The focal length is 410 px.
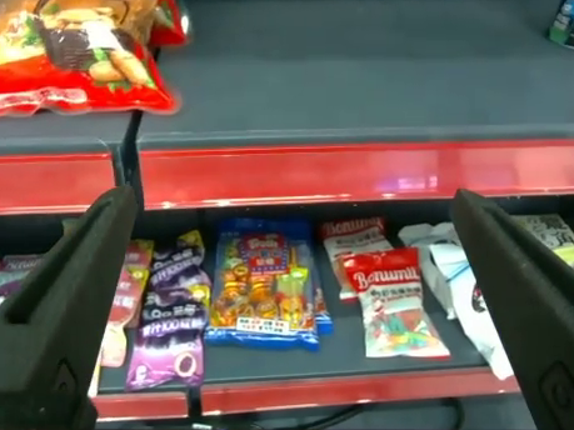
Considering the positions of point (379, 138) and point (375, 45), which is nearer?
point (379, 138)

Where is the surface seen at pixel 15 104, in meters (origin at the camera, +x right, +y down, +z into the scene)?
(-0.199, -0.081, 0.291)

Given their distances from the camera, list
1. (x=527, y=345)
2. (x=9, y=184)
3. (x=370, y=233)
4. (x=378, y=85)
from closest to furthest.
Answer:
(x=527, y=345)
(x=9, y=184)
(x=378, y=85)
(x=370, y=233)

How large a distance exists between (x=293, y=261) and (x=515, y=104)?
0.405m

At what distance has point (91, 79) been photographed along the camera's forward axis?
11.48 inches

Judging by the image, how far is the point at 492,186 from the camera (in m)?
0.306

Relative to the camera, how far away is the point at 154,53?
1.267 feet

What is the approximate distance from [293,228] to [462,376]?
33.6 centimetres

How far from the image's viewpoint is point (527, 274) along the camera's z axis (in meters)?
0.094

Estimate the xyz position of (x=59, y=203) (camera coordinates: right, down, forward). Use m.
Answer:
(-0.157, -0.008, 0.275)

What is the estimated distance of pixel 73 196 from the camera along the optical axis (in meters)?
0.274

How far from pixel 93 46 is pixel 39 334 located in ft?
0.883

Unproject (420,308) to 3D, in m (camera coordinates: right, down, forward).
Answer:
(0.202, 0.142, 0.632)

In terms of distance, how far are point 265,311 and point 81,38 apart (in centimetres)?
42.6

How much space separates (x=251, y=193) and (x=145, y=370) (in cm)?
39.7

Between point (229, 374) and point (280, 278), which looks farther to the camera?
point (280, 278)

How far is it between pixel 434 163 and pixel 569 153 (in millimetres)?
99

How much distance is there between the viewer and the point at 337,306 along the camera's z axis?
644mm

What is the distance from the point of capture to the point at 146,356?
1.864ft

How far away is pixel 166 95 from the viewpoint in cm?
30.5

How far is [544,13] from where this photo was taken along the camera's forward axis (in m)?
0.490

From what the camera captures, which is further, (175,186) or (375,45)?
(375,45)

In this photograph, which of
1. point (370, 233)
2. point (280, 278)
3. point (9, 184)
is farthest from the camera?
point (370, 233)
